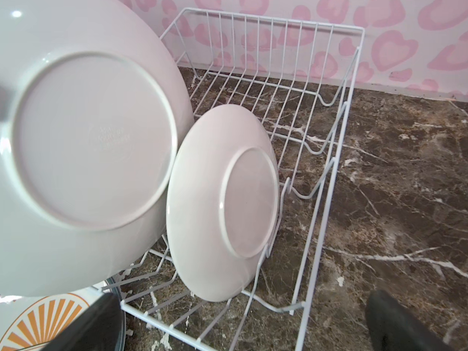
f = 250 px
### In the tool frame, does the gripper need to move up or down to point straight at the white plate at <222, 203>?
down

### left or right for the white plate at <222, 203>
left

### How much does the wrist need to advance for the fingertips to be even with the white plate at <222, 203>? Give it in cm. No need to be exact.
11

